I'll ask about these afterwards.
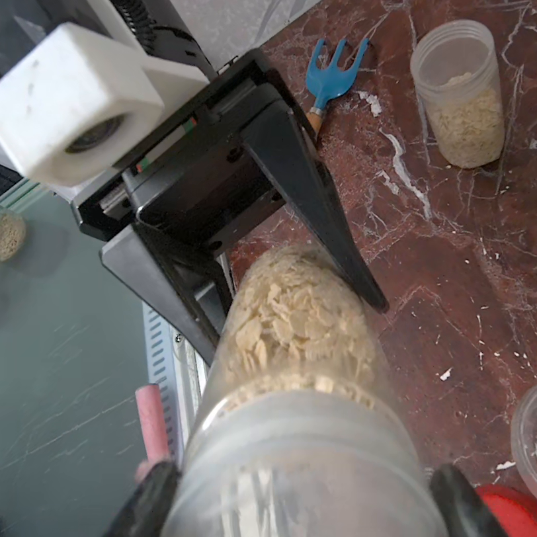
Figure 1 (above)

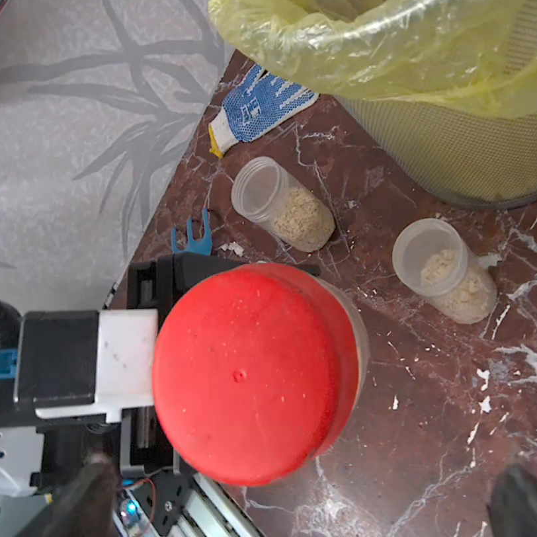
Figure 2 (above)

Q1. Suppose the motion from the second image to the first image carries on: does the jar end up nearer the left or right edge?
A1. right

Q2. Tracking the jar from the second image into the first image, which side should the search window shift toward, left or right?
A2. right

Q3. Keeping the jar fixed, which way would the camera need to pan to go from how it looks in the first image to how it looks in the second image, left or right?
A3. right

